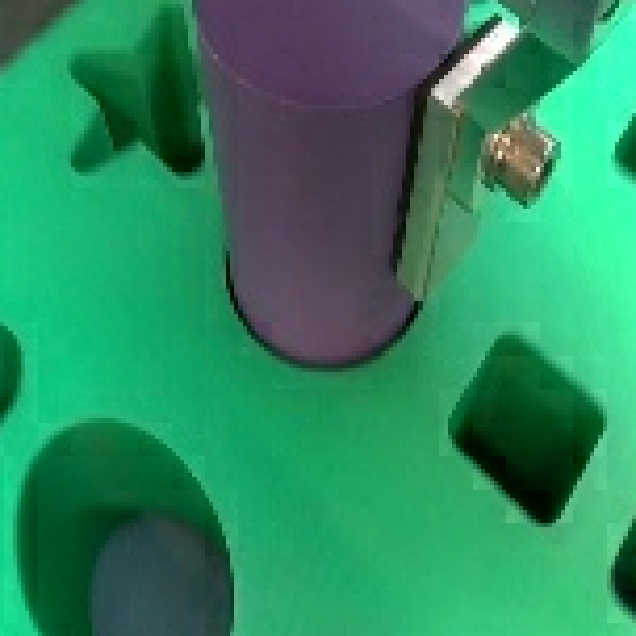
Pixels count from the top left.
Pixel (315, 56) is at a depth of 0.107 m.
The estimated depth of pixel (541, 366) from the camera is 0.155 m.
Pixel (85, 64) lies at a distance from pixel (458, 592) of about 0.157 m.
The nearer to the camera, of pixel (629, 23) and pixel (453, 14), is pixel (453, 14).
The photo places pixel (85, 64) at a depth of 0.200 m.
